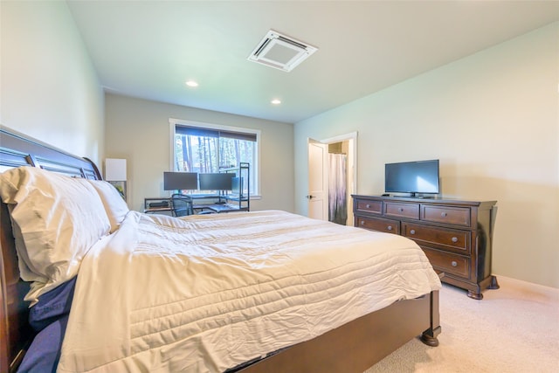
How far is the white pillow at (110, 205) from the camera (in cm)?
151.9
